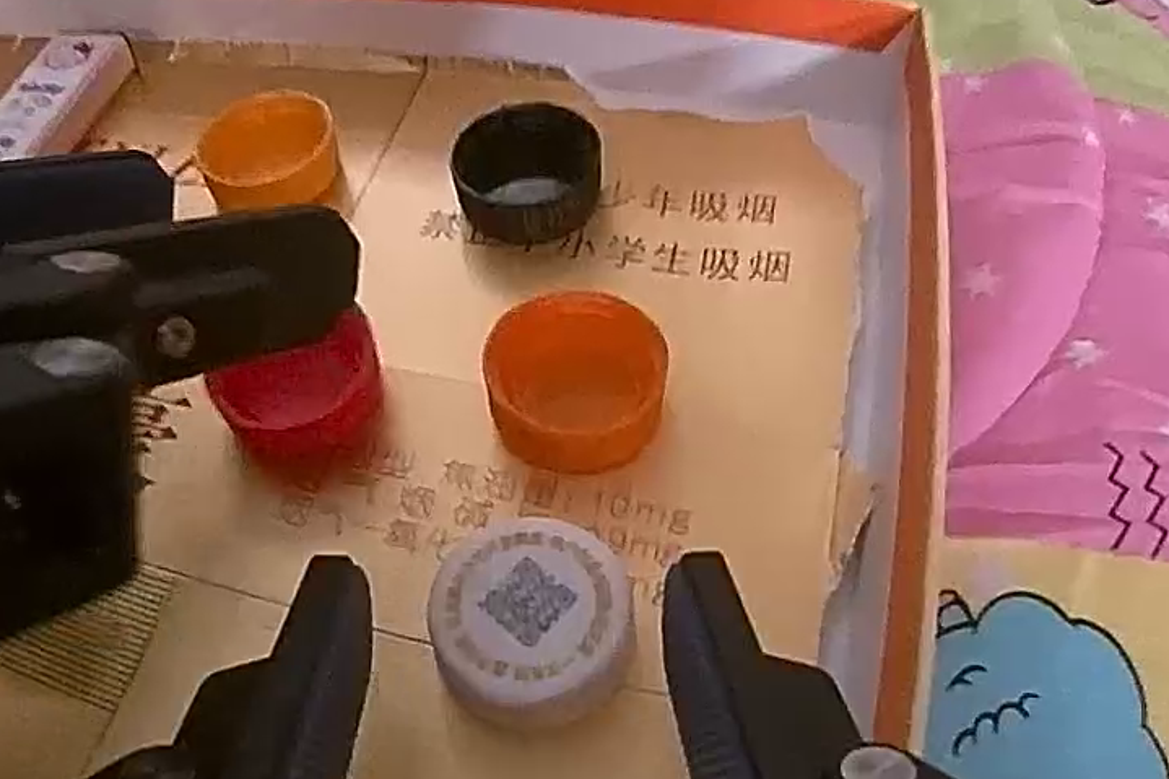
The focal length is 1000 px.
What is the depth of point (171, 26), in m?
0.25
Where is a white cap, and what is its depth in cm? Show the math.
Position in the image: (530, 609)
Endpoints: (431, 643), (633, 602)
Size in the image = √((633 − 431)² + (643 − 602)²) = 206 px
Physical size ≈ 2.9 cm
Depth = focal length × physical size / size in the image = 1000 × 2.9 / 206 = 14.1 cm
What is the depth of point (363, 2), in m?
0.23
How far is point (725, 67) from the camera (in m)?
0.21
